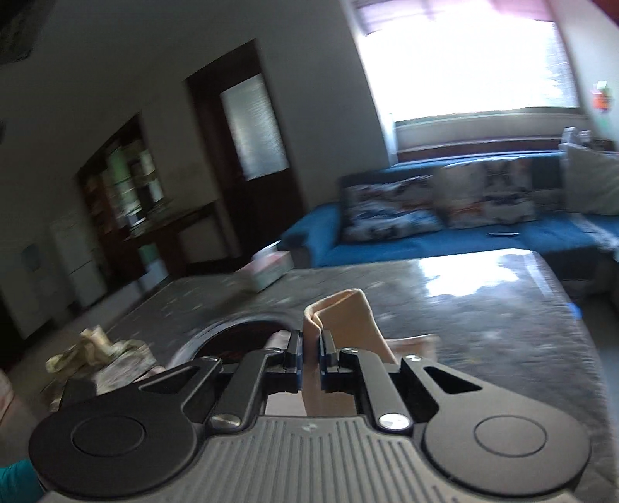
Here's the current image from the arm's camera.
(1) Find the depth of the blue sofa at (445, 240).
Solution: The camera is 1.46 m from the blue sofa at (445, 240).
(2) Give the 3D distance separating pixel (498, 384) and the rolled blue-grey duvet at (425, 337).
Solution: I'd need a view that shows the rolled blue-grey duvet, and this one doesn't.
